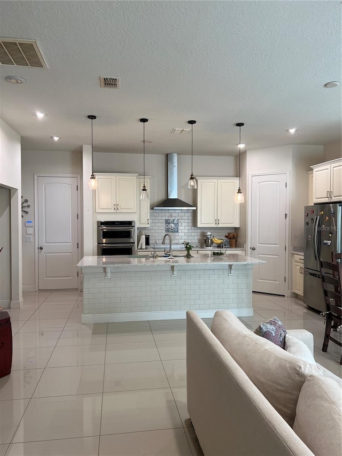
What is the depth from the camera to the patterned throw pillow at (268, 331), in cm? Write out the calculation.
Opposite edges: (254, 330), (284, 346)
Actual size across the view ~ 22.1 cm
Size in the image = sqrt((284 - 254)**2 + (346 - 330)**2) = 34 px
Focal length ~ 320 px
Depth = focal length * actual size / size in the image = 320 * 22.1 / 34 = 208.0 cm
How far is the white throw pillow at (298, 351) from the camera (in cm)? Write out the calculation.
Opposite edges: (284, 345), (315, 362)
Actual size across the view ~ 21.7 cm
Size in the image = sqrt((315 - 284)**2 + (362 - 345)**2) = 35 px
Depth = focal length * actual size / size in the image = 320 * 21.7 / 35 = 198.4 cm
